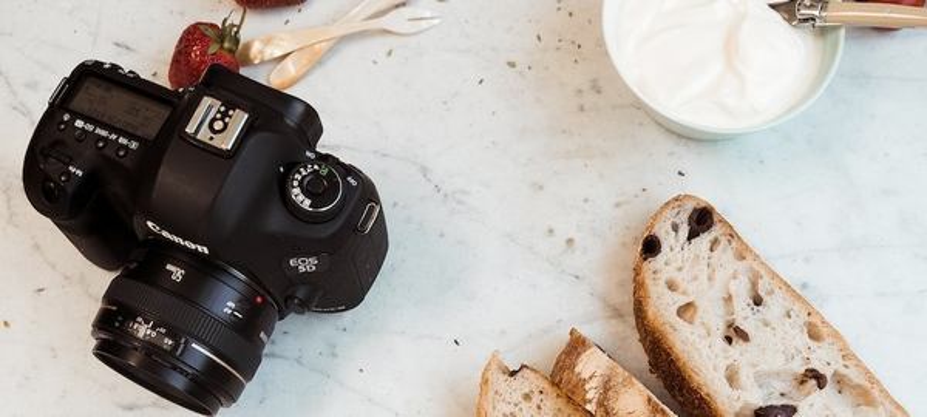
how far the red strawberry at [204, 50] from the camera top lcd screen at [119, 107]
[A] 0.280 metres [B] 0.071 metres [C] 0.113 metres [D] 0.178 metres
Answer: [C] 0.113 metres
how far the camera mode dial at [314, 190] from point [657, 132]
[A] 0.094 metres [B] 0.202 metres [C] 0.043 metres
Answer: [B] 0.202 metres
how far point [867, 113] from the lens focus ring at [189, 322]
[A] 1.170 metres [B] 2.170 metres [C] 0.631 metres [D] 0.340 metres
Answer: [D] 0.340 metres
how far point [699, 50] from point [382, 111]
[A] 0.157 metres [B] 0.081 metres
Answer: [A] 0.157 metres
